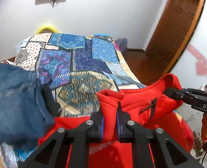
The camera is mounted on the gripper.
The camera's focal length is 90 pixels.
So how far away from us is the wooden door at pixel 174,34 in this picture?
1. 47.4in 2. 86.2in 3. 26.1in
1
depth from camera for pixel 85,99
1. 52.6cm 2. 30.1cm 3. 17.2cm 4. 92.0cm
2
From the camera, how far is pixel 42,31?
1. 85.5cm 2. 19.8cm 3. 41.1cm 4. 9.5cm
1
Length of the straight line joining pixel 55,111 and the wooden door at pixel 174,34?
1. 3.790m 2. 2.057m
2
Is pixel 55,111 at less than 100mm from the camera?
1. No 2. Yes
1
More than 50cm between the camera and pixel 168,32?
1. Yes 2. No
1
